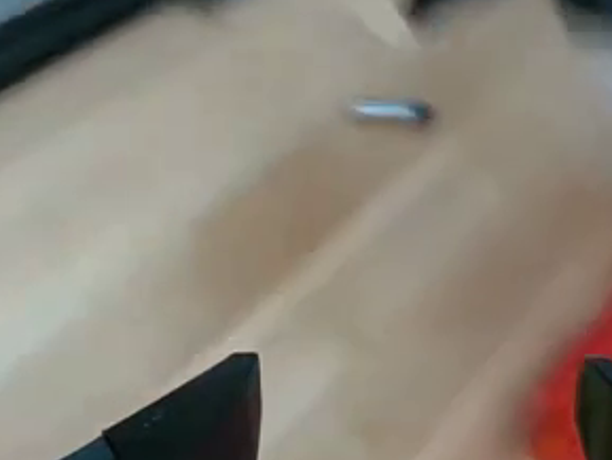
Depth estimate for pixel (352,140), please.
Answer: The camera sees pixel (352,140) at a depth of 14.0 in.
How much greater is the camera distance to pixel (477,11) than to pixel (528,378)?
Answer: How much farther pixel (477,11) is than pixel (528,378) from the camera: 4.1 in.
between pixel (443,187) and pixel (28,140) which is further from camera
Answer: Ranking pixel (443,187) and pixel (28,140) by depth, the farther comes out as pixel (443,187).
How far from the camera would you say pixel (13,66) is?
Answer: Pixel (13,66) lies at roughly 12.4 in from the camera.
